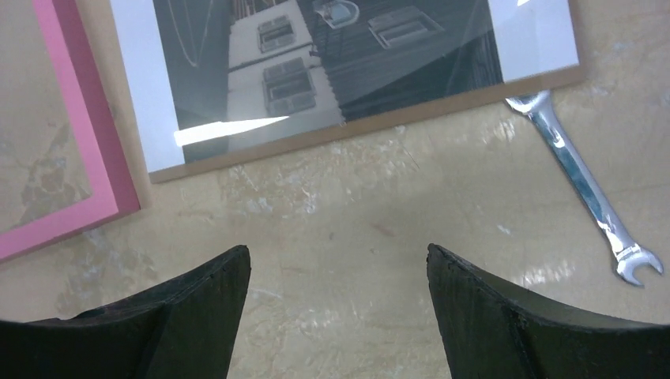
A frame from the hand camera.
If you want to line up with the steel wrench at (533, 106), is it a left or a right move?

Right.

Project the fingertip-to-steel wrench vector onto the approach axis: how long is it (inches)?

3.4in.

